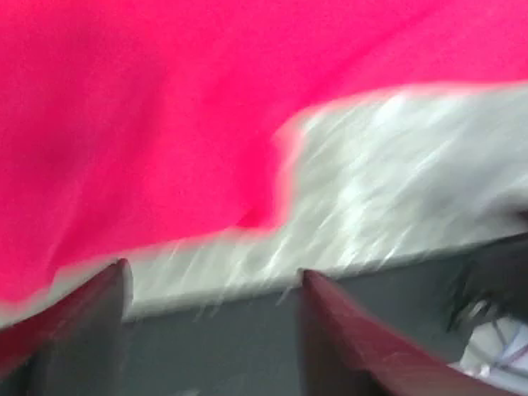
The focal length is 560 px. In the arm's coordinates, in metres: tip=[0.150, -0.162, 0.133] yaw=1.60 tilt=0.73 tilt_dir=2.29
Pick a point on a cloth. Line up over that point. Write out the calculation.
Cloth: pixel (51, 67)
Spot straight below the gripper: (61, 151)
Offset right in the image: about 0.000 m
Offset up in the image: about 0.036 m
Image right, in the arm's axes = (cos(yaw), sin(yaw)) = (cos(1.60), sin(1.60)) = (-0.029, 1.000)
Image up, in the arm's axes = (-sin(yaw), cos(yaw)) = (-1.000, -0.029)
Move = offset right * image right + offset up * image up = 0.000 * (-0.029, 1.000) + 0.036 * (-1.000, -0.029) = (-0.036, -0.001) m
Target = tip + move = (0.150, -0.162) + (-0.036, -0.001) = (0.114, -0.163) m
Distance to move = sqrt((-0.036)^2 + (-0.001)^2) = 0.036 m
Lined up to begin with (within 0.02 m)? 0.036 >= 0.02, so no
